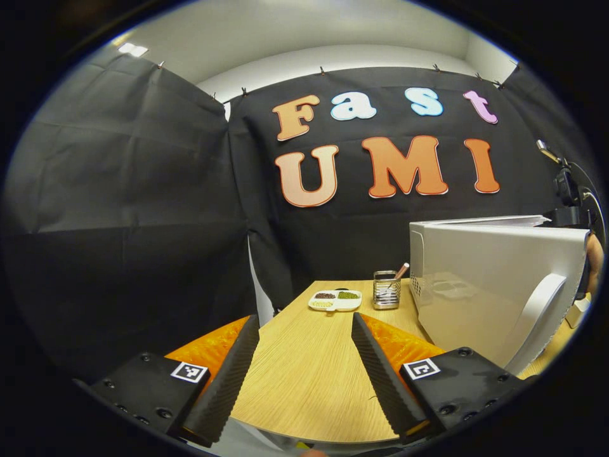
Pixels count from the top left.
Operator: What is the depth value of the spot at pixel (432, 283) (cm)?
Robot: 33.6 cm
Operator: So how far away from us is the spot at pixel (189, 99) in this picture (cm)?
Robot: 75.4 cm
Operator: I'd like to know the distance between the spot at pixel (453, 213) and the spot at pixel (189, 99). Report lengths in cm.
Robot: 146.7 cm
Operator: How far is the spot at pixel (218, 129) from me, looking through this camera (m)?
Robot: 0.978 m
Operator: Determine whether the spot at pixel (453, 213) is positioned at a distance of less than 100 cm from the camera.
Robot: Yes
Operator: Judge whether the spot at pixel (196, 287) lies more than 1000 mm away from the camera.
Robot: No
